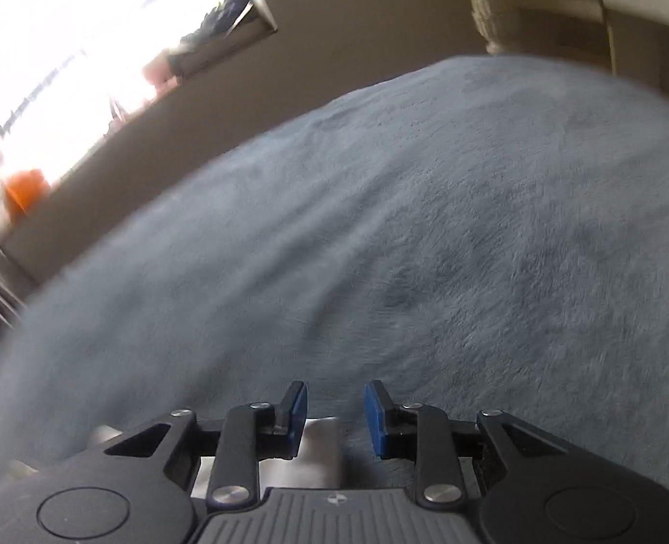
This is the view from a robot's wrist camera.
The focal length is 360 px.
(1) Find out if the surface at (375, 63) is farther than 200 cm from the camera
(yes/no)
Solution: No
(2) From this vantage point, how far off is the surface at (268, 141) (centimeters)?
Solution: It's 46.4 cm away.
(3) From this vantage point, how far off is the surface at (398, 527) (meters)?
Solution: I'd say 0.046 m.
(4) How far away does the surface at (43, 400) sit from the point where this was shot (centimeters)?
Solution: Around 30.5 cm.
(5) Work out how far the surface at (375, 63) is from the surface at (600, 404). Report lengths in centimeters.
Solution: Around 114.5 cm.
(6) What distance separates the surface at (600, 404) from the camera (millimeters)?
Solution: The camera is 112 mm from the surface at (600, 404).
